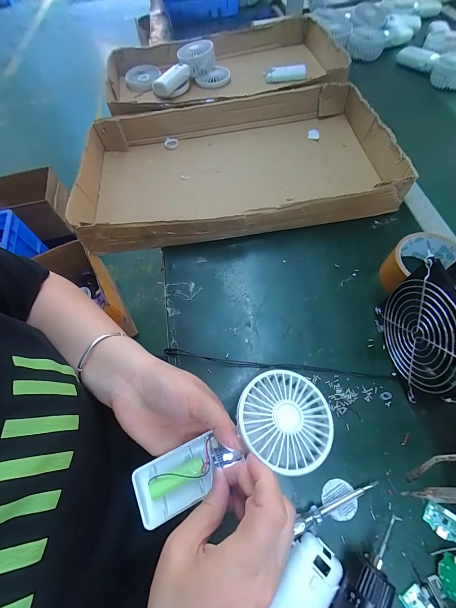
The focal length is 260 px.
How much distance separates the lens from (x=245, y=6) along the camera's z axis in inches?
35.67

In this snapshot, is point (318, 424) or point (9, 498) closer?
point (9, 498)

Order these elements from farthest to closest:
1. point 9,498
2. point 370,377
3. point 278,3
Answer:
1. point 278,3
2. point 370,377
3. point 9,498

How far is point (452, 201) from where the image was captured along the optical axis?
2.602 feet

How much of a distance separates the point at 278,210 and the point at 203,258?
13.5 cm

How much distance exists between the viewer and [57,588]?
0.172 m

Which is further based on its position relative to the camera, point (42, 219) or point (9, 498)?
point (42, 219)

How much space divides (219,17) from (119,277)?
1.074 metres

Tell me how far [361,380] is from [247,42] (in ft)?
2.839

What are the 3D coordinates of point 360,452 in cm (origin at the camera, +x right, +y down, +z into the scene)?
(14.2, 15.9, 27.7)

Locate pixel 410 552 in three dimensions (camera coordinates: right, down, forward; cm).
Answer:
(16.9, 23.0, 24.0)

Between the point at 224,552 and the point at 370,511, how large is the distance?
181 millimetres

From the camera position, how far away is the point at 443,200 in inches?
31.32

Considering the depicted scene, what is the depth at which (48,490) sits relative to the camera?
0.591 feet

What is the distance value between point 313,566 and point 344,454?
0.098m

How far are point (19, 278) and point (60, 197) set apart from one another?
117.8cm

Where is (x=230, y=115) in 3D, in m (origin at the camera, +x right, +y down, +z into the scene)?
(0.005, -0.378, 0.519)

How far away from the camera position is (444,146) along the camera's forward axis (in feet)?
2.276

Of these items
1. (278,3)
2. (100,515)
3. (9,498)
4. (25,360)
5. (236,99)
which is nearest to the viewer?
(9,498)

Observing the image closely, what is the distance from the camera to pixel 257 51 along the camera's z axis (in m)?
0.702

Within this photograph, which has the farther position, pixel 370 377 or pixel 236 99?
pixel 236 99

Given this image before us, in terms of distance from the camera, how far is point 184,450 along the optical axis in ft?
0.780

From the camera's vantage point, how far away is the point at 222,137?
0.546m
